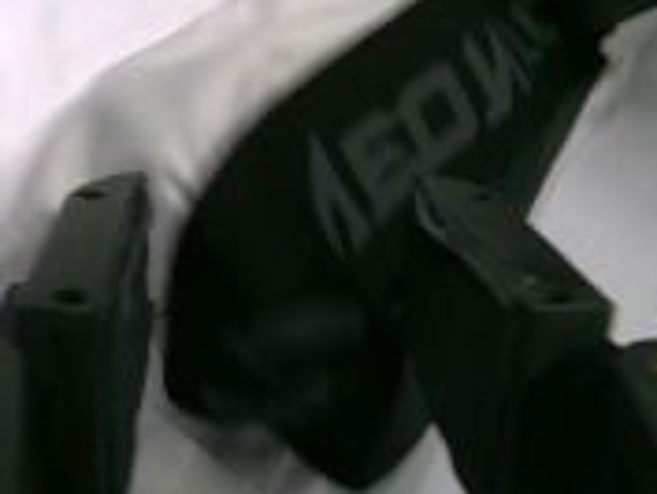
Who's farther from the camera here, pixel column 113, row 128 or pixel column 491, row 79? pixel column 491, row 79
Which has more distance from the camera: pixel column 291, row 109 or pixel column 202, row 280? pixel column 291, row 109
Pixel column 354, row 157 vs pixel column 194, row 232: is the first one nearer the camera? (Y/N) N
